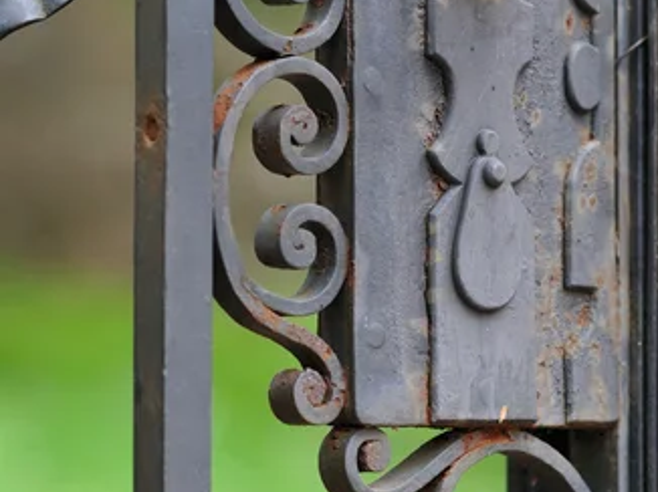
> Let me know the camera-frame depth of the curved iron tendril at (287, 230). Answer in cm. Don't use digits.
one hundred four centimetres
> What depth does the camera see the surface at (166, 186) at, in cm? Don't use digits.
one hundred one centimetres
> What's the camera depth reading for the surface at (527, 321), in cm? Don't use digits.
one hundred ten centimetres
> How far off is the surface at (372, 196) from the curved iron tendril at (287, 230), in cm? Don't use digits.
four centimetres
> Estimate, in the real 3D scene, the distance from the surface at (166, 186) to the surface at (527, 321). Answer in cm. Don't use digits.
fourteen centimetres
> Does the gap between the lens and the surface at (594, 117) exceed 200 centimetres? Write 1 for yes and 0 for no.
0
